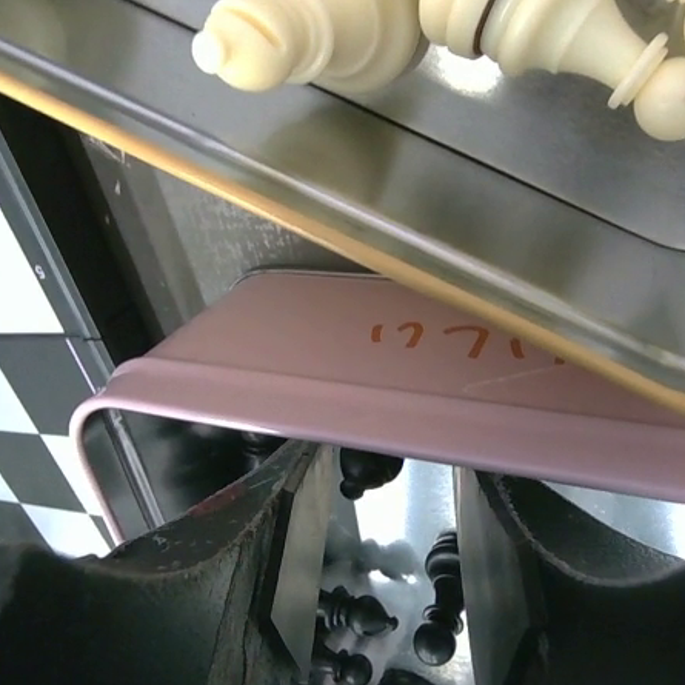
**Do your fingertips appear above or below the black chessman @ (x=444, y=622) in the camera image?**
above

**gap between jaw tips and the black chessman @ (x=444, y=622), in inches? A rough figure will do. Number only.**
2

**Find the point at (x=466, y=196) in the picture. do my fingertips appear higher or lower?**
lower

